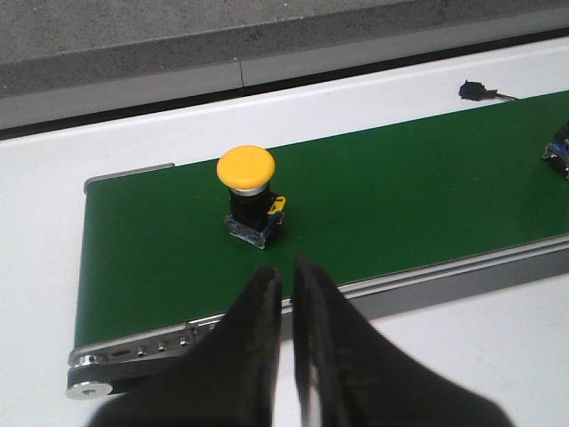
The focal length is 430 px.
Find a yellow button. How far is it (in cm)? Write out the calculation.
Location: (245, 168)
Edges: (217, 168), (274, 168)
Size in the image = 274 − 217 = 57 px
Real size ≈ 3.7 cm
Depth = focal length × real size / size in the image = 430 × 3.7 / 57 = 27.9 cm
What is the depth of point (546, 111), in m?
0.409
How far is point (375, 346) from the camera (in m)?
0.076
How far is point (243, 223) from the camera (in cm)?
31.9
